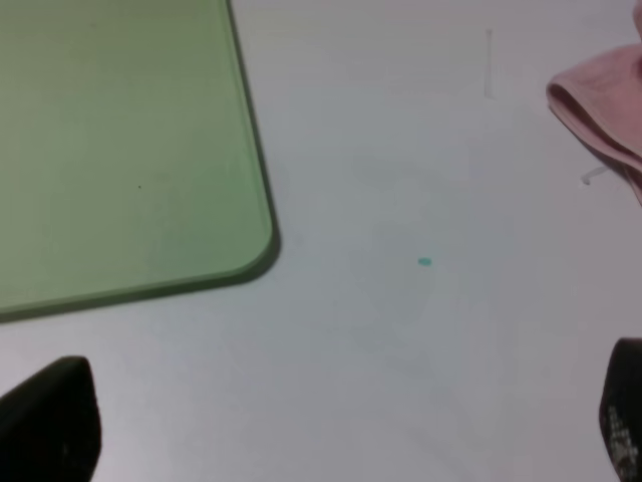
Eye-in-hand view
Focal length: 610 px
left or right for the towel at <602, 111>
Looks like right.
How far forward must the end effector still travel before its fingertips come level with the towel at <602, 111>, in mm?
Something like 346 mm.
